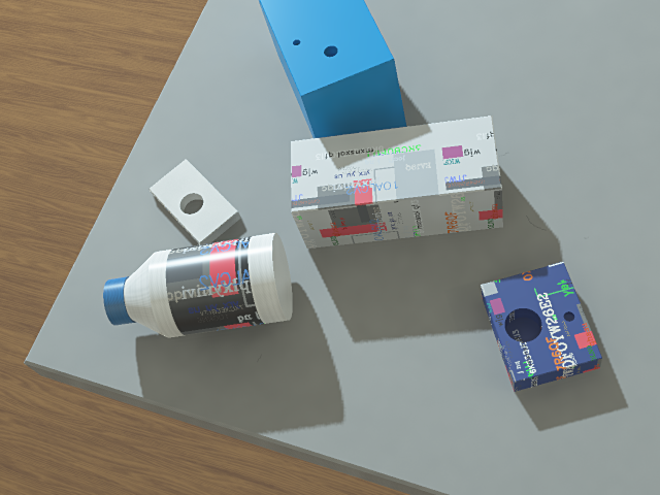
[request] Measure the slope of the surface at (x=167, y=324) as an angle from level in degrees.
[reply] 70°
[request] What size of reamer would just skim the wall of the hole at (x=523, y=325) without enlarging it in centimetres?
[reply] 2.2 cm
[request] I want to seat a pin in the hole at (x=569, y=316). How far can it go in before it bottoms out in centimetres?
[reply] 0.3 cm
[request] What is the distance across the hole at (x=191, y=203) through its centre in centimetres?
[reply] 1.7 cm
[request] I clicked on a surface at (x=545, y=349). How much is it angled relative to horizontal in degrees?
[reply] 0°
